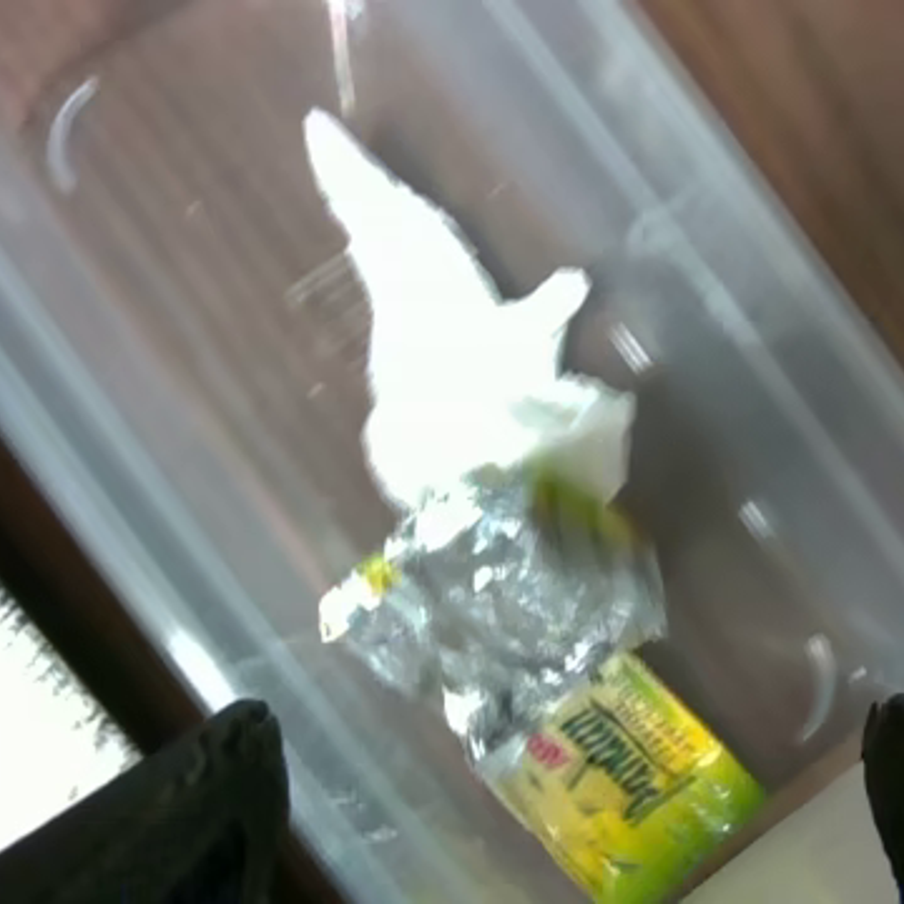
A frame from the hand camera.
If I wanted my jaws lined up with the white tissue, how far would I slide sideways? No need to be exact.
Left by 25 mm
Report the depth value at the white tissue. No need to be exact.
224 mm
